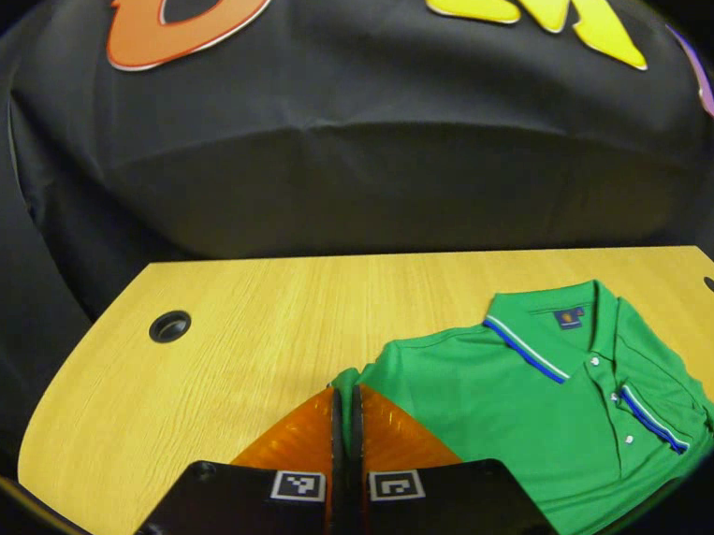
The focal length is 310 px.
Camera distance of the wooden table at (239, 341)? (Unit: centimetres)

about 25.4 centimetres

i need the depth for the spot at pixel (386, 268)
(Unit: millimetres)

about 347 millimetres

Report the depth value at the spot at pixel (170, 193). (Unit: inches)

about 12.7 inches

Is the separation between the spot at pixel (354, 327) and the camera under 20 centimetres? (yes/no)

no

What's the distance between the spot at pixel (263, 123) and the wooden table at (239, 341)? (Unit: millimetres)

about 256 millimetres

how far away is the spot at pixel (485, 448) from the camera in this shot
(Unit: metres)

about 0.154 metres

